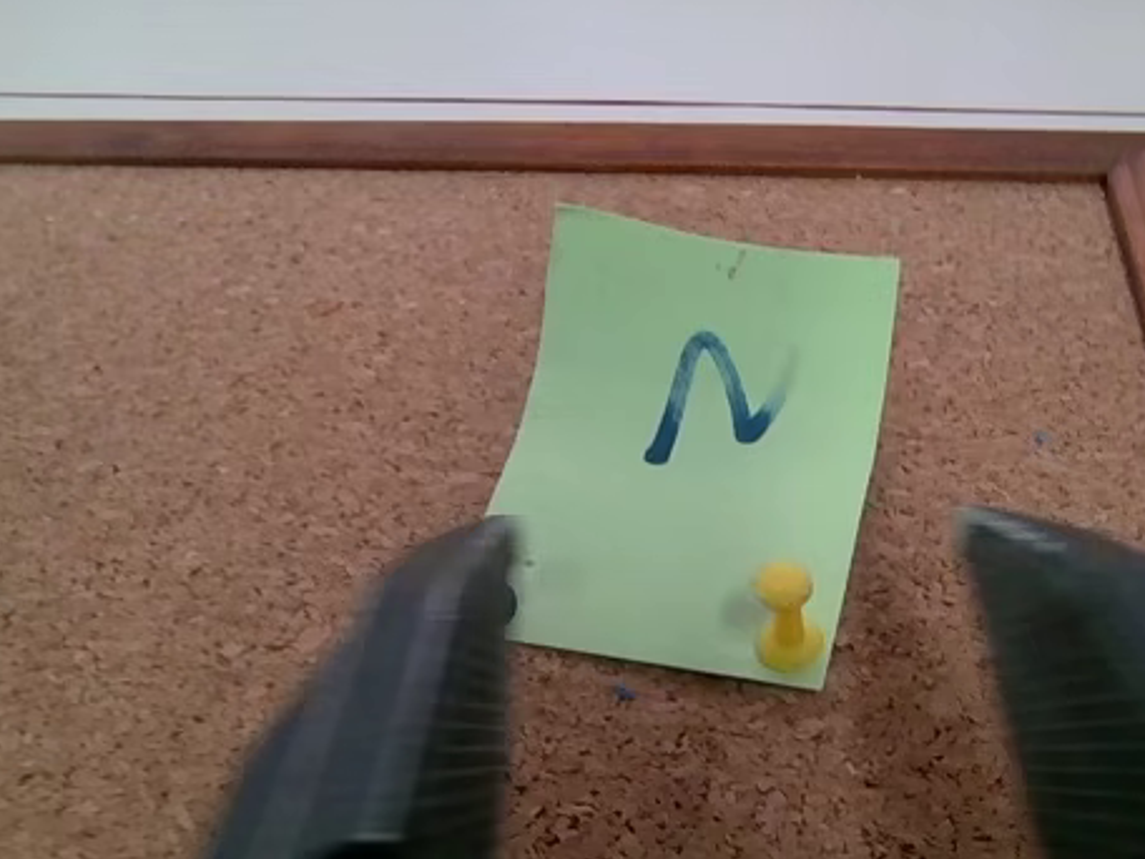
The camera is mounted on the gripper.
Which way should the gripper drift, left or right, to steer clear of the yellow pushpin?
[a] left
[b] right
=> [a]
Suppose I mirror this picture across its vertical axis. Would the yellow pushpin then appear on the right or left?
[a] left
[b] right
=> [a]
